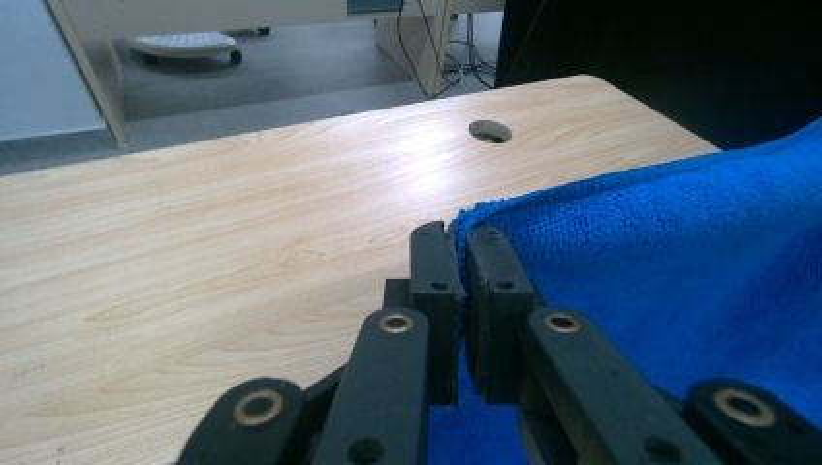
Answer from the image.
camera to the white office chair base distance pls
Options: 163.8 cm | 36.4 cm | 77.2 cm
163.8 cm
